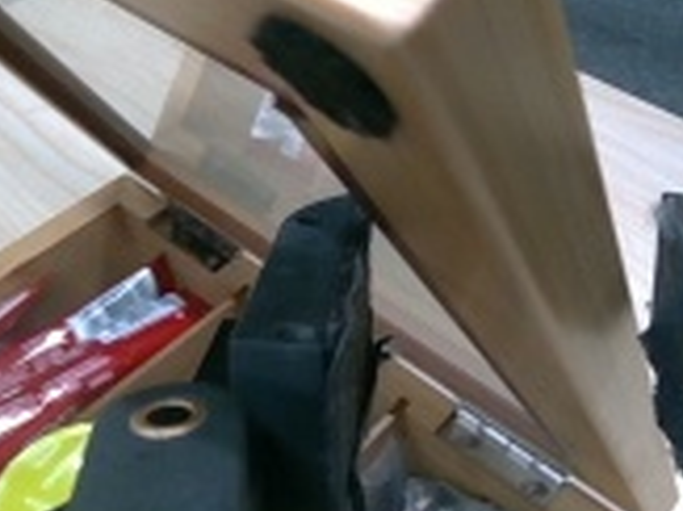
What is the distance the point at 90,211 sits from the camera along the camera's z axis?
1.120ft

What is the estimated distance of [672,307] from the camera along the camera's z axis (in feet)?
0.304

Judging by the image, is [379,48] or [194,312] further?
[194,312]

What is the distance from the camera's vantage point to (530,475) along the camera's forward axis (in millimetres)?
256

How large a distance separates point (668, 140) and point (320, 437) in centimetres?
43.1

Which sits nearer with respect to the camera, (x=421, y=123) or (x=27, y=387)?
(x=421, y=123)

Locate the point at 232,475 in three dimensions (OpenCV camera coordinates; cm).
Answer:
(-0.7, 1.5, 6.4)

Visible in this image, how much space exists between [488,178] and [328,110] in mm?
14

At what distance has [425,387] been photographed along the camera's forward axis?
0.274 m

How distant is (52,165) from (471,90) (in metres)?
0.447

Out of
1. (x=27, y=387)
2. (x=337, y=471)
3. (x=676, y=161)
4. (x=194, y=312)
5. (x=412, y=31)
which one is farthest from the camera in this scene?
(x=676, y=161)

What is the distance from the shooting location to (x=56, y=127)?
1.627 feet

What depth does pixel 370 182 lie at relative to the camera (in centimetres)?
8.0

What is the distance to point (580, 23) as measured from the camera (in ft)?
5.349

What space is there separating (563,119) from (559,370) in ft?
0.121

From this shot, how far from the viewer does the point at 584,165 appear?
0.078m

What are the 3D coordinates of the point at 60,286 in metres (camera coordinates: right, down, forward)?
(-0.099, 0.011, 0.339)

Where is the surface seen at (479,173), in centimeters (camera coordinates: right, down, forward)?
(1.0, -0.6, 6.5)

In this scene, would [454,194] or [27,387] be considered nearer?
[454,194]

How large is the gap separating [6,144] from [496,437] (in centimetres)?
33.2

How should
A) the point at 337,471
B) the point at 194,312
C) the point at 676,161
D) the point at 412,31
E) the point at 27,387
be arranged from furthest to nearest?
1. the point at 676,161
2. the point at 194,312
3. the point at 27,387
4. the point at 337,471
5. the point at 412,31

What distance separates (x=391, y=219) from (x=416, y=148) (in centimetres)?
2.1

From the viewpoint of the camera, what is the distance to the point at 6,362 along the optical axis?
1.000 ft
